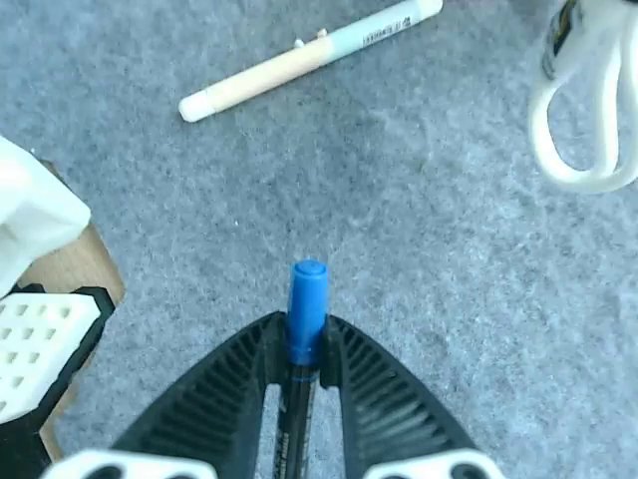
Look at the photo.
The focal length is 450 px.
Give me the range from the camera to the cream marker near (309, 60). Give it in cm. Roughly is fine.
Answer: 22cm
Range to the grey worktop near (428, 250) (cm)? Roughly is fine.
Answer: 21cm
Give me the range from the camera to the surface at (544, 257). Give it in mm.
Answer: 215mm
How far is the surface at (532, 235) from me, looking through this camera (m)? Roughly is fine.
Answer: 0.22m
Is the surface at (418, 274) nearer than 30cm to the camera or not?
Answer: yes
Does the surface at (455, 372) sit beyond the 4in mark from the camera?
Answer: yes
